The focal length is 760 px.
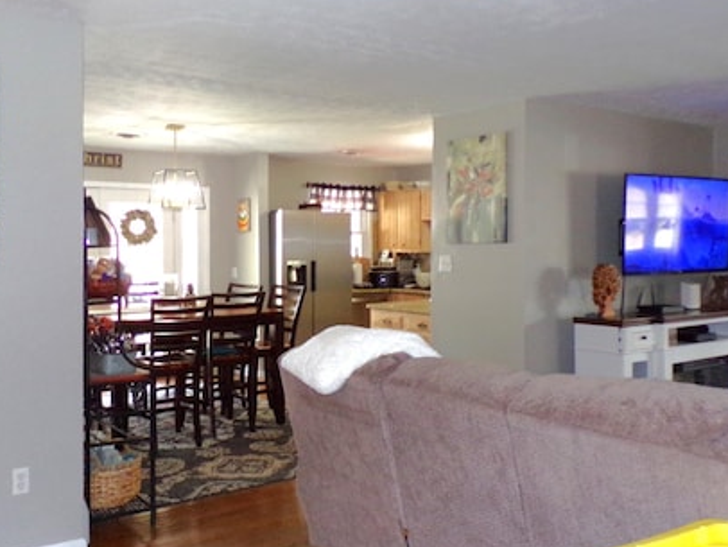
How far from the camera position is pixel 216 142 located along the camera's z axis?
277 inches

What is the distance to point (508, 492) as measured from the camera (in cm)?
218

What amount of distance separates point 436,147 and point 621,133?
1354 millimetres

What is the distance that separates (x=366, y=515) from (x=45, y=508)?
1418 millimetres

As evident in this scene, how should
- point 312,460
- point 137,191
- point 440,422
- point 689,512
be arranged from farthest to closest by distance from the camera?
point 137,191 > point 312,460 > point 440,422 > point 689,512

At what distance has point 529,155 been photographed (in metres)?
5.09

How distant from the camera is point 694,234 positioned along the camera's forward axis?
574 centimetres

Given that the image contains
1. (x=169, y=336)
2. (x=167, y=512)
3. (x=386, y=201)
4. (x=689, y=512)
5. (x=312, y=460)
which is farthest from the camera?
(x=386, y=201)

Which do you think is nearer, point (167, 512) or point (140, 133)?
point (167, 512)

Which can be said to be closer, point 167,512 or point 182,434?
point 167,512

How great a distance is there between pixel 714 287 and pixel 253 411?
11.8 ft

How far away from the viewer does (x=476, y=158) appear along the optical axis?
17.7 ft

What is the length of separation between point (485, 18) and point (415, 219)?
5589 millimetres

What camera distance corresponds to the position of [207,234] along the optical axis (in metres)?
8.07

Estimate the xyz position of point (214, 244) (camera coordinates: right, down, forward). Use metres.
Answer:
(-1.61, -0.31, 8.12)

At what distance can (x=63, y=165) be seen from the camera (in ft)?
10.5

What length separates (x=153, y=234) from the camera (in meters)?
7.72

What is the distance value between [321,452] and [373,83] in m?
2.39

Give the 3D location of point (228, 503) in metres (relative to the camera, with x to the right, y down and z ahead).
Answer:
(-0.70, 1.18, 3.90)

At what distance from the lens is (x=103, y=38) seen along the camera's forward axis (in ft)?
11.5

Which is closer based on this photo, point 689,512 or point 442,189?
point 689,512

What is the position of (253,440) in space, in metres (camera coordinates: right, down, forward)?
(-0.74, 1.11, 5.07)

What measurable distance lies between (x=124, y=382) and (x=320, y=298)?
14.1 feet
